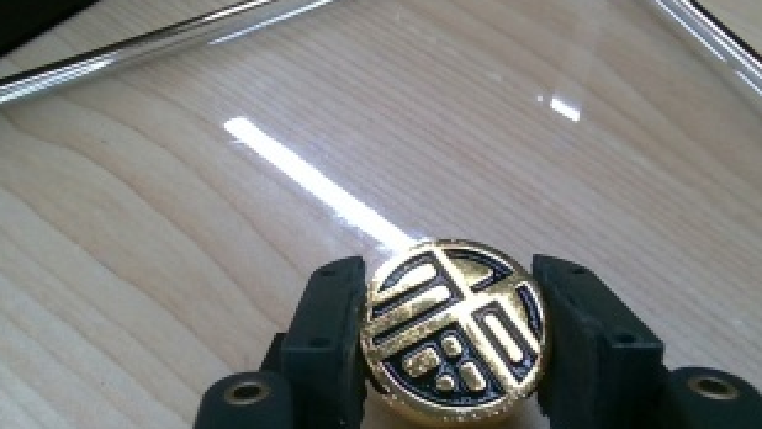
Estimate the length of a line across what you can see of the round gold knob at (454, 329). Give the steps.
Real span ≈ 2.9 cm
Edge pixels: (454, 240), (454, 422)
Span in the image = 422 − 240 = 182 px
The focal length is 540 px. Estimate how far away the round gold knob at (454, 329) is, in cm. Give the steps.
Depth = focal length × real span ÷ span in the image = 540 × 2.9 ÷ 182 = 8.6 cm
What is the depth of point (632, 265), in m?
0.132
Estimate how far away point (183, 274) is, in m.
0.128
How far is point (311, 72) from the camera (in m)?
0.159
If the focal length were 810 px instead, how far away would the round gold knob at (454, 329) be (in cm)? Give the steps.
Depth = focal length × real span ÷ span in the image = 810 × 2.9 ÷ 182 = 12.9 cm
